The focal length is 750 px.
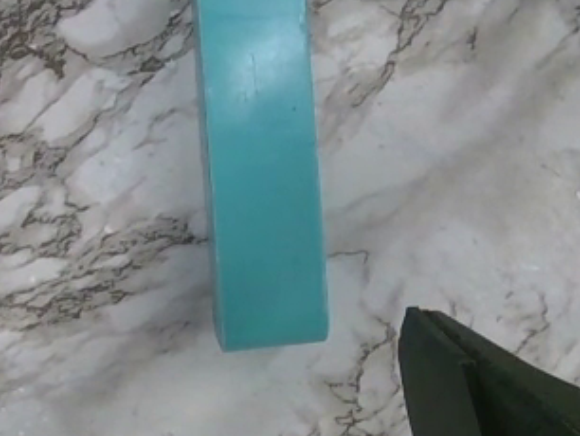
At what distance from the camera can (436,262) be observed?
0.27m

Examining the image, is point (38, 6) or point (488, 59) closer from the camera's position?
point (38, 6)

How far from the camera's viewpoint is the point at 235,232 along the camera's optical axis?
20.7 centimetres

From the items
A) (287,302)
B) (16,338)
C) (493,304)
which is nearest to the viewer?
(287,302)

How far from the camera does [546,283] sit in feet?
0.89

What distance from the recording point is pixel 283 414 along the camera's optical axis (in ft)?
0.84

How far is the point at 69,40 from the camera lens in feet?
0.82

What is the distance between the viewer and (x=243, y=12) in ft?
0.68

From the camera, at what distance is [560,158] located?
272 millimetres

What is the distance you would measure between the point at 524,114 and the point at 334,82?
6.8 centimetres

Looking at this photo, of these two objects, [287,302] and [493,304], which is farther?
[493,304]

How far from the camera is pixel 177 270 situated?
0.25m

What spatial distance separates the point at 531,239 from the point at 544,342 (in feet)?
0.12

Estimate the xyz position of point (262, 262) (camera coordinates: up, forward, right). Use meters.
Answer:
(-0.013, 0.208, -0.008)

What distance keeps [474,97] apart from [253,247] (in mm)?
109

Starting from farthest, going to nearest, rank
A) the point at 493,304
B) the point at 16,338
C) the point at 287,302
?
the point at 493,304
the point at 16,338
the point at 287,302

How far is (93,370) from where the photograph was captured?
249 millimetres

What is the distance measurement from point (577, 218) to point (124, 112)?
164 millimetres

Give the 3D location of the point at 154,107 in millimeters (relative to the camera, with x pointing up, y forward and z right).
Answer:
(38, 253, -47)

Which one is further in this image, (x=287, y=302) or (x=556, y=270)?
(x=556, y=270)

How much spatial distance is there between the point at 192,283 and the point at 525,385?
0.541ft

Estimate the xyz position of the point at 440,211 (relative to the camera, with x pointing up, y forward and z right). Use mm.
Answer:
(2, 266, 52)

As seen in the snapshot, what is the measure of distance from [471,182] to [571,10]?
0.07m
